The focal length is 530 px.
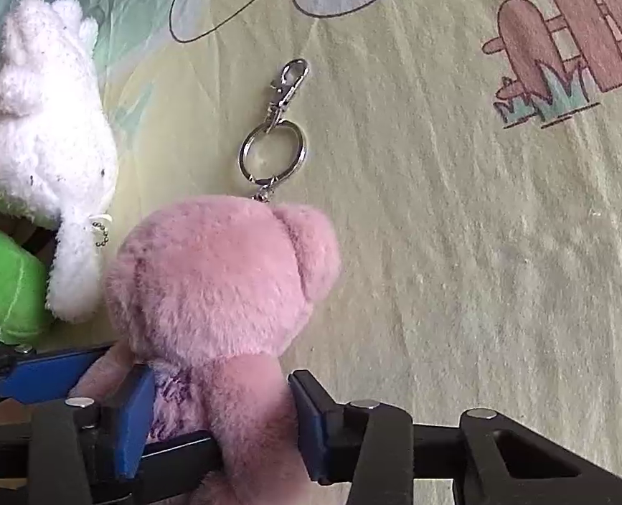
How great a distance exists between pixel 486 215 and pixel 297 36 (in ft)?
0.41

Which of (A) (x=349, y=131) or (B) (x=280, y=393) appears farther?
(A) (x=349, y=131)

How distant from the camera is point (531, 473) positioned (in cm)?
8.0

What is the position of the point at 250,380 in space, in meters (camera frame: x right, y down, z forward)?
(-0.015, 0.032, 0.130)

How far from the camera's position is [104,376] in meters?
0.17

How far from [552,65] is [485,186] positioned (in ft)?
0.16

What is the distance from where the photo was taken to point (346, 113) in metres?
0.20

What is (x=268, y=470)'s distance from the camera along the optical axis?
122mm

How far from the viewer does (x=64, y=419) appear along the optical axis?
0.272ft

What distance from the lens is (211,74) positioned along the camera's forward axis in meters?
0.26

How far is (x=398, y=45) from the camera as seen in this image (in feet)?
0.65

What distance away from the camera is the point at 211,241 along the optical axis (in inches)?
5.58

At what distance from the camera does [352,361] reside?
0.571 feet

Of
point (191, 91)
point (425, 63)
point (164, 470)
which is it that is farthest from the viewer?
point (191, 91)

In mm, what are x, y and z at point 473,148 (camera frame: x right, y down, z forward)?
(55, -34, 171)

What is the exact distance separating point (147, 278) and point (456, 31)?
14.3cm

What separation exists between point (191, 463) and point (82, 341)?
15.4 centimetres

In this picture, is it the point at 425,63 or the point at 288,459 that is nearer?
the point at 288,459

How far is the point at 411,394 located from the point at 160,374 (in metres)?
0.08

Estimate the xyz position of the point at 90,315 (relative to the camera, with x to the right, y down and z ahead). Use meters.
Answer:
(-0.104, 0.031, 0.239)

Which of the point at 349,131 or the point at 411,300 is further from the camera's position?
the point at 349,131

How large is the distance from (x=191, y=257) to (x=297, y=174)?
80 millimetres

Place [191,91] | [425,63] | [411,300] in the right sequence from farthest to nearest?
[191,91] → [425,63] → [411,300]
